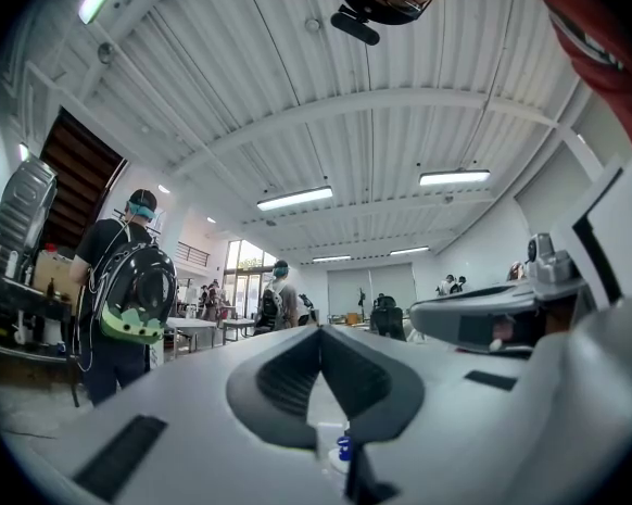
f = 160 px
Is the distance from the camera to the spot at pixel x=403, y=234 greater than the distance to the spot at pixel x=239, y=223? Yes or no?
Yes.

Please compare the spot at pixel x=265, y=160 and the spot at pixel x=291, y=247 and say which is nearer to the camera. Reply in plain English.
That's the spot at pixel x=265, y=160.

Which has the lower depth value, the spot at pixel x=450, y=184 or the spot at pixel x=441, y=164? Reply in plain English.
Should be the spot at pixel x=441, y=164.

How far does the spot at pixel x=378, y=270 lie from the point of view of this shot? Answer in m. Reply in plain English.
The spot at pixel x=378, y=270 sits about 4.71 metres away.

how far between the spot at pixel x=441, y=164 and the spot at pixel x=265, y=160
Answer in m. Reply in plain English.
About 2.59 metres, straight-line.

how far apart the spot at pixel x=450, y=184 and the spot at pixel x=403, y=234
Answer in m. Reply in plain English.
~2.09 metres

